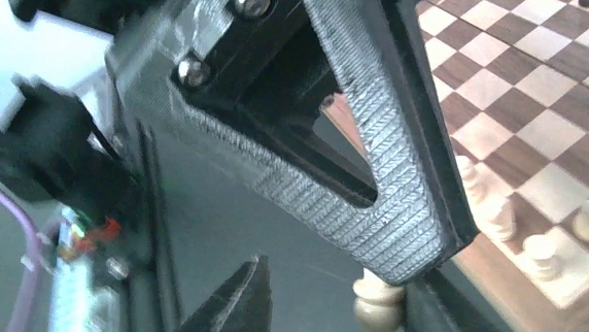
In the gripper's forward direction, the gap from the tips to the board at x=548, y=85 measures 8.0 inches.
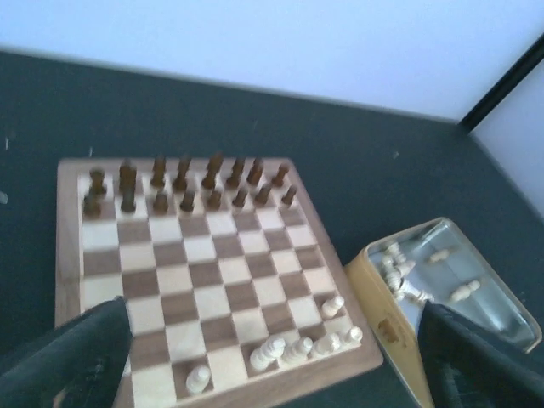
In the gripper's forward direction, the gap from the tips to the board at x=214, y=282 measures 7.5 inches.
